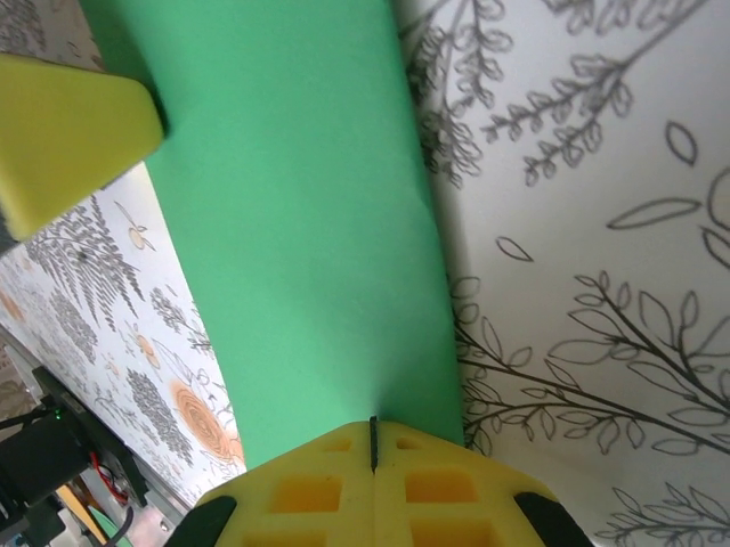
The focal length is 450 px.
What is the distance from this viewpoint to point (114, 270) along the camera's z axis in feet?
0.594

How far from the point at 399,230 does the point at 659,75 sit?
0.039 metres

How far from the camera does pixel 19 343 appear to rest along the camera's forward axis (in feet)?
1.652

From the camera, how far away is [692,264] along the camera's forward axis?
51mm

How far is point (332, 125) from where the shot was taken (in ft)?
0.235

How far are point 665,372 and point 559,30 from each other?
45 millimetres

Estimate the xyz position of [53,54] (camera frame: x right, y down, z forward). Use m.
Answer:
(-0.093, -0.065, 0.131)

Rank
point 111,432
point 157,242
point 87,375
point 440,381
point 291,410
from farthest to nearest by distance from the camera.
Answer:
1. point 111,432
2. point 87,375
3. point 157,242
4. point 291,410
5. point 440,381

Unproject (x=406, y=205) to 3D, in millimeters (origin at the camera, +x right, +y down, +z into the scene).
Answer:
(6, -11, 70)

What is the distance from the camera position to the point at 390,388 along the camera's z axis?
89 mm

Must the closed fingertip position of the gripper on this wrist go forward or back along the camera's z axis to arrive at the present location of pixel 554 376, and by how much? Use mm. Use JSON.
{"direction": "back", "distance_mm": 24}

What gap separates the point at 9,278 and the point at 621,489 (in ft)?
1.417

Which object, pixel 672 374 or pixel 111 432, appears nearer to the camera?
pixel 672 374

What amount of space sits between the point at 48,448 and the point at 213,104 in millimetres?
415

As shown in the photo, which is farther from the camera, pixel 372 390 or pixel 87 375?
pixel 87 375

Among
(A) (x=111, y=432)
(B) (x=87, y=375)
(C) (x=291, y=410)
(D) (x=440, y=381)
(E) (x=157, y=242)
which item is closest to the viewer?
(D) (x=440, y=381)

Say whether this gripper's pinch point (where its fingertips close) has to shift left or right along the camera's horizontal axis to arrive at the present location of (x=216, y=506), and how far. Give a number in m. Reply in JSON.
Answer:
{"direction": "left", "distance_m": 0.022}

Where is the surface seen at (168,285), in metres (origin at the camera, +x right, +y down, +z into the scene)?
(-0.069, 0.004, 0.152)

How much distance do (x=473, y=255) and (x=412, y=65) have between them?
29 millimetres

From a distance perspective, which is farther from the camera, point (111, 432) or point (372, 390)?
point (111, 432)

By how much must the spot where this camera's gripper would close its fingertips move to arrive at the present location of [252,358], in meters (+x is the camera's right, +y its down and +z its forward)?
(-0.034, -0.012, 0.031)

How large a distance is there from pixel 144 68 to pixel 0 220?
4.5cm

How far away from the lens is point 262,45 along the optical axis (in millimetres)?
74

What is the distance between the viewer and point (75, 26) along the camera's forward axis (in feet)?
0.379

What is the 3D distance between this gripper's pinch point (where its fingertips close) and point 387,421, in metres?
0.006

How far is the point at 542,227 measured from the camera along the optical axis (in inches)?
2.37

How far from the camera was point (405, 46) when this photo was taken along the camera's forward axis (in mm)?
61
